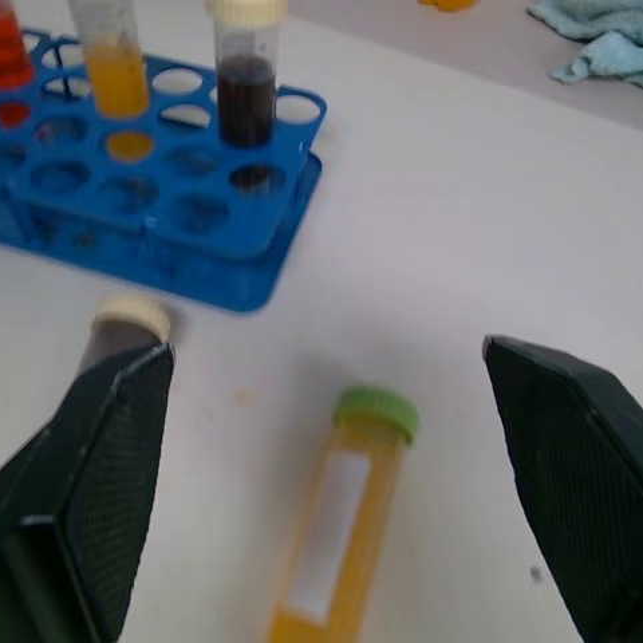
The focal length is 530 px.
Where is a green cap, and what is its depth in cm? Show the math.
Location: (385, 405)
Opposite edges: (341, 399), (418, 423)
Apparent size = √((418 - 341)² + (423 - 399)²) = 81 px
Real size ≈ 3.1 cm
Distance = focal length × real size / apparent size = 530 × 3.1 / 81 = 20.3 cm
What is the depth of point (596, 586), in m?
0.067
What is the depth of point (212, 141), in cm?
27.1
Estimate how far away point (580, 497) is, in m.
0.070
